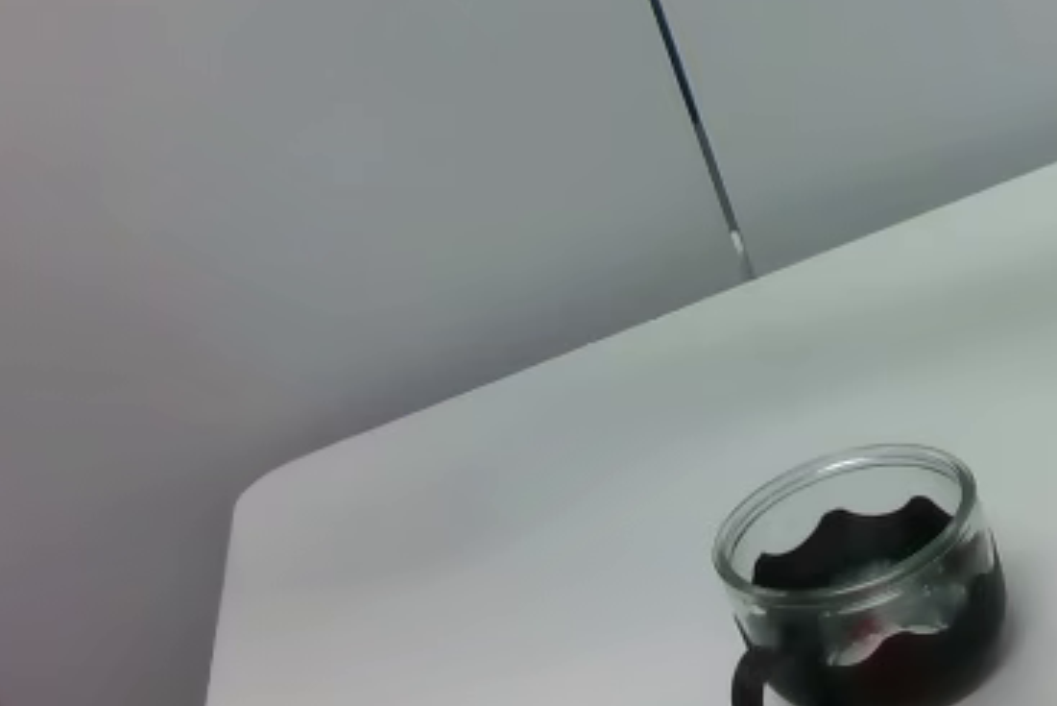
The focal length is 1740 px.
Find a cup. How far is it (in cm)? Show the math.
Position in the image: (859, 566)
Edges: (740, 633), (994, 548)
Apparent span = √((994 − 740)² + (633 − 548)²) = 268 px
True span ≈ 7.4 cm
Depth = focal length × true span / apparent span = 1740 × 7.4 / 268 = 48.0 cm
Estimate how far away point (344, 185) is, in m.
0.806
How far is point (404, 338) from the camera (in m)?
0.833
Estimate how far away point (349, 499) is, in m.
0.740
